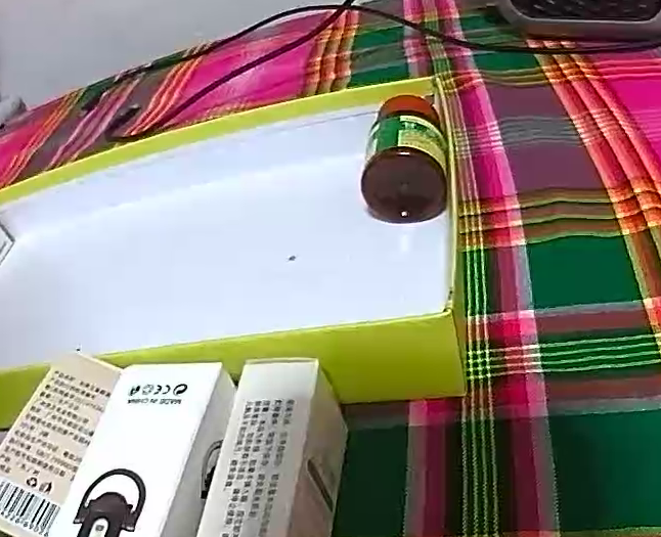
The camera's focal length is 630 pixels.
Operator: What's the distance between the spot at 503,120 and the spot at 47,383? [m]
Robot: 0.229 metres
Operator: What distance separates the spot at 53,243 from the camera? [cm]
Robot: 31.9 centimetres
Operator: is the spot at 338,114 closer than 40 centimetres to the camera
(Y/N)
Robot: Y
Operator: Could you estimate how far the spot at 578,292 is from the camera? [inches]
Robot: 7.6 inches
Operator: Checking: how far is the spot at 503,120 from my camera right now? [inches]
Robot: 11.4 inches
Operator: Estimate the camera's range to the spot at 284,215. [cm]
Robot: 26.6 centimetres
